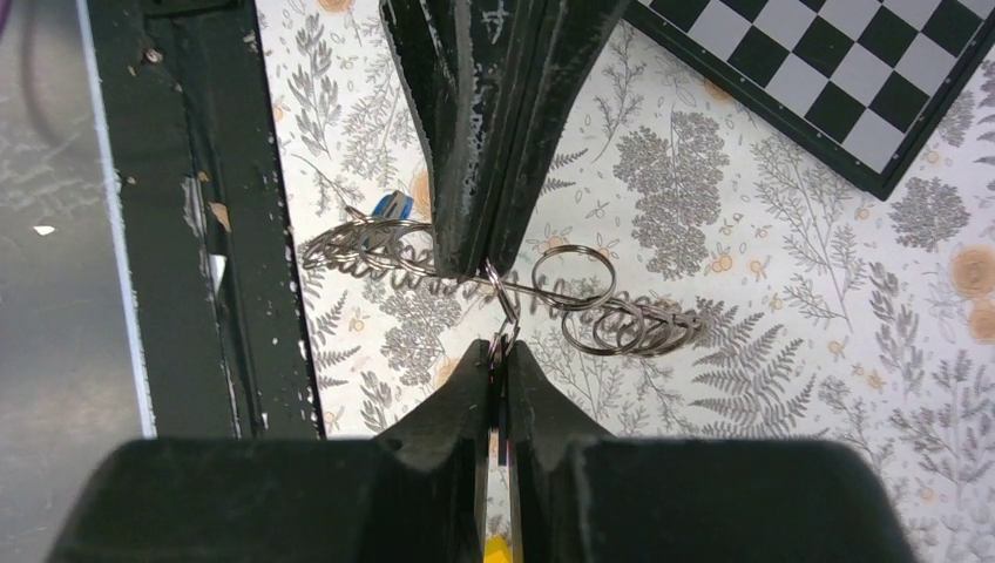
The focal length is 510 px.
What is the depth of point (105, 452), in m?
0.377
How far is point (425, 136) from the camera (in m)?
0.124
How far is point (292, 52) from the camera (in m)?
0.388
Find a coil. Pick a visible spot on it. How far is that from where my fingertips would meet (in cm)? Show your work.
Where the fingertips would meet: pixel (499, 349), depth ≈ 14.9 cm
Coil: pixel (637, 327), depth ≈ 39.0 cm
Ahead = object depth − fingertip depth = 39.0 − 14.9 = 24.1 cm
Right of the fingertips ≈ 10.5 cm
Down from the fingertips ≈ 1.3 cm
Distance = √(ahead² + right² + down²) = √(24.1² + 10.5² + 1.3²) = 26.3 cm
